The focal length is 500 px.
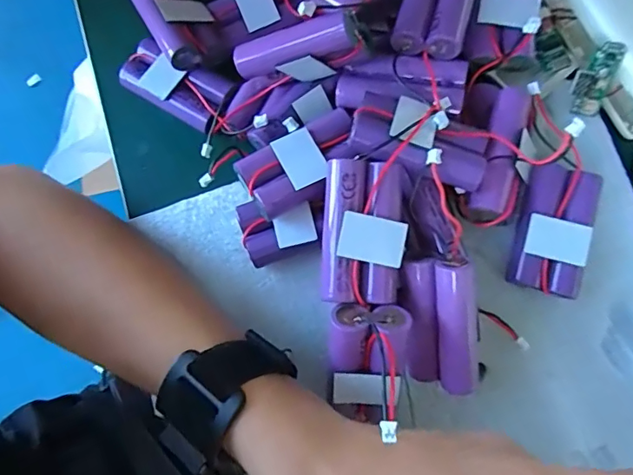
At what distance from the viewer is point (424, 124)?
0.232 meters

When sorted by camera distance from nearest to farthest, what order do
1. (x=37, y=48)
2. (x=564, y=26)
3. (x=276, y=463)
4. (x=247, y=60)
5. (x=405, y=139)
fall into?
(x=276, y=463), (x=405, y=139), (x=247, y=60), (x=564, y=26), (x=37, y=48)

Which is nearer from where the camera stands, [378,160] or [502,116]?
[378,160]

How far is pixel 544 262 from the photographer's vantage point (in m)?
0.256

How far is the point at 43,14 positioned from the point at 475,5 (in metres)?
1.126

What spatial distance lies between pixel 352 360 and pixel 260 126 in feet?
0.427

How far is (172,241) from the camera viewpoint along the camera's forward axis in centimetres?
28.8

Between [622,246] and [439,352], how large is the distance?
0.122 metres

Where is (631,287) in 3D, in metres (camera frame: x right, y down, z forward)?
(0.168, 0.026, 0.269)

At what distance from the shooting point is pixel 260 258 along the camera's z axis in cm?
26.7

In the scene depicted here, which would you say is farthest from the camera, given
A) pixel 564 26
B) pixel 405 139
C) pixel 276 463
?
pixel 564 26

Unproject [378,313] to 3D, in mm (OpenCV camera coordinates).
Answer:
(28, 34, 227)

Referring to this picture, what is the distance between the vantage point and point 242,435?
190 mm

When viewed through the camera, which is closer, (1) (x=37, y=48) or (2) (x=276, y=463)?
(2) (x=276, y=463)

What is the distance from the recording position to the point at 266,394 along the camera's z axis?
0.668 feet

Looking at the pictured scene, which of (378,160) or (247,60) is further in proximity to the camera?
(247,60)

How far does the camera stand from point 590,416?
0.853 ft

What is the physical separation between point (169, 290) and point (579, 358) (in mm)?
213

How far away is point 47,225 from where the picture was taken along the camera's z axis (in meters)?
0.248

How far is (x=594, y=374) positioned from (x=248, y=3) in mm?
286

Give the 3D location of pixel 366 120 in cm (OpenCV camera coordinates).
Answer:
(2.4, -5.7, 23.7)

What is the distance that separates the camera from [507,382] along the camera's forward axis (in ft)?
0.876

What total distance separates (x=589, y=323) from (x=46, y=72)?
1216 mm
